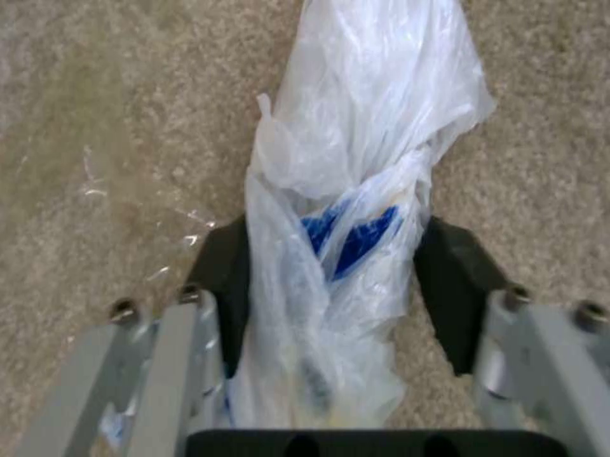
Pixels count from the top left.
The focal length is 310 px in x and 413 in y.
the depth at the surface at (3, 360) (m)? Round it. Looks like 0.16 meters.
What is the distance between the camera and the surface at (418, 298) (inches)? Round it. About 5 inches from the camera.
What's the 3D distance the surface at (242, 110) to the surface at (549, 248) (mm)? The distance is about 128 millimeters.
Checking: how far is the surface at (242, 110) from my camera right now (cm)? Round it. About 14 centimeters from the camera.
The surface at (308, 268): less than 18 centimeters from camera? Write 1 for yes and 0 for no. 1
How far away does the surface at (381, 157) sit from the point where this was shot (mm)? It's roughly 112 millimeters from the lens.
